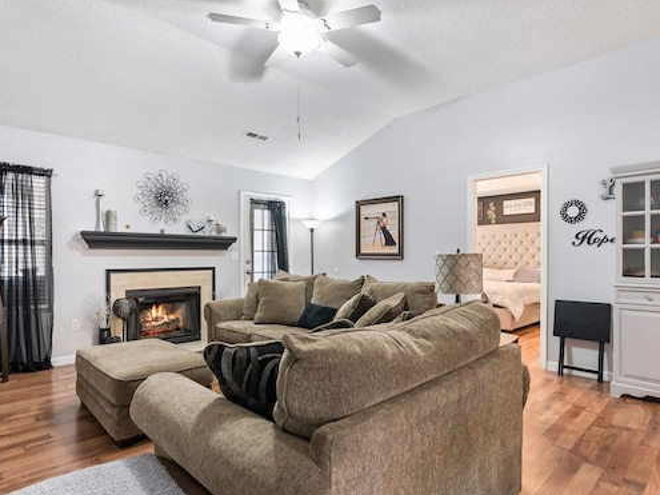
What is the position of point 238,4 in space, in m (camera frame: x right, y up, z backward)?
(-0.64, 1.69, -2.88)

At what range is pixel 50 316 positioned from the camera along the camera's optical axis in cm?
412

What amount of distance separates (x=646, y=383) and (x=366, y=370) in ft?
10.4

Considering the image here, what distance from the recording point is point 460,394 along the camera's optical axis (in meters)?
1.24

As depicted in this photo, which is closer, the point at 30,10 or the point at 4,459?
the point at 4,459

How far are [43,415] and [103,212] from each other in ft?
7.44

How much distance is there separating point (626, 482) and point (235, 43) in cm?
399

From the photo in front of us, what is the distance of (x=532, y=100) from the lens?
12.8 ft

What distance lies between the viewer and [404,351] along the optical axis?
110 centimetres

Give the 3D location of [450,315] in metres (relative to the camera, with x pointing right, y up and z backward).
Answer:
(0.44, -0.25, -1.43)

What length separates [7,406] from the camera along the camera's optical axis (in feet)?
10.1

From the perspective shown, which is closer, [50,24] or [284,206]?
[50,24]

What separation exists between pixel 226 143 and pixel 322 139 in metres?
1.22

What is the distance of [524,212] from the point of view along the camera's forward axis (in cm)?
691

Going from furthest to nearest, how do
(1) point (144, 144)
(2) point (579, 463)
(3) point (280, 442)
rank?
(1) point (144, 144), (2) point (579, 463), (3) point (280, 442)

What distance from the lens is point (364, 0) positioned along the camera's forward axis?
2.82m

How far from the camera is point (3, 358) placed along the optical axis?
3660 mm

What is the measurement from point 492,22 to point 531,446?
9.71 feet

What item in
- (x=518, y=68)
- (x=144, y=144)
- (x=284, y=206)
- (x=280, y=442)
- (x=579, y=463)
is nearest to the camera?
(x=280, y=442)

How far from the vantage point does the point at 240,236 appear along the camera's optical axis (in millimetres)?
5630

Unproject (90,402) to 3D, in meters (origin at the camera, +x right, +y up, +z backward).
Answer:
(-1.64, -1.07, -2.79)

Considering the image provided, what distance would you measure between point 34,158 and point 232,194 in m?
2.15
